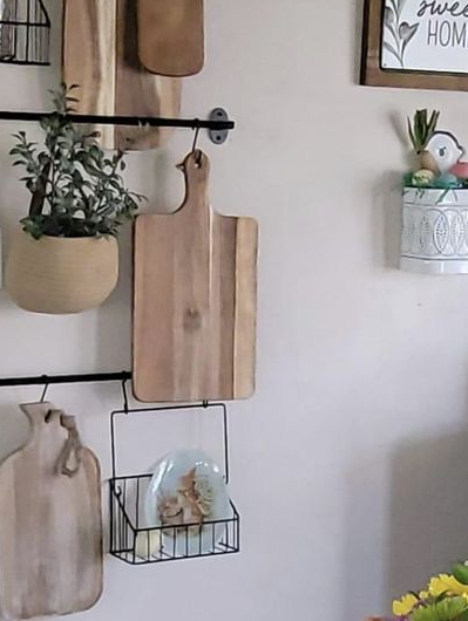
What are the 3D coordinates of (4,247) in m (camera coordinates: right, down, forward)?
(-0.39, -0.11, 1.93)

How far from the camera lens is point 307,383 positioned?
227 cm

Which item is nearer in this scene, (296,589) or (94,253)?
(94,253)

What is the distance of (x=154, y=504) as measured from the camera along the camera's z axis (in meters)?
2.10

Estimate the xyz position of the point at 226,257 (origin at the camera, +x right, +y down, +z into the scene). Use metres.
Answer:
(-0.01, -0.10, 2.10)

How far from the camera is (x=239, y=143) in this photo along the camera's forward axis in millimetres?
2147

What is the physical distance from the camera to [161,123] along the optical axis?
202cm

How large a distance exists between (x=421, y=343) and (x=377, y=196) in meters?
0.32

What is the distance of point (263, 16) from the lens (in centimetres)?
215

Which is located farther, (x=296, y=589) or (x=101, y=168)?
(x=296, y=589)

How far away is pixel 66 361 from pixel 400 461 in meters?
0.77

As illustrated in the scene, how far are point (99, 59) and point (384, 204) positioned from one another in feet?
2.20

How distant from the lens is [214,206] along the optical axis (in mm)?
2132

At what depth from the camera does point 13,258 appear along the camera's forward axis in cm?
187

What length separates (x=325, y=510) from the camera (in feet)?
7.61

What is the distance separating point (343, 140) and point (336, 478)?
26.5 inches

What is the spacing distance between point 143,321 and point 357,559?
72cm

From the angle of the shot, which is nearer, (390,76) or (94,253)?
(94,253)

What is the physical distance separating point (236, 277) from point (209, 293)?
6cm

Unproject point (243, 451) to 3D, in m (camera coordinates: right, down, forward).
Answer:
(0.02, 0.27, 2.22)

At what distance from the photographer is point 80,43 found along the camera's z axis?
76.3 inches
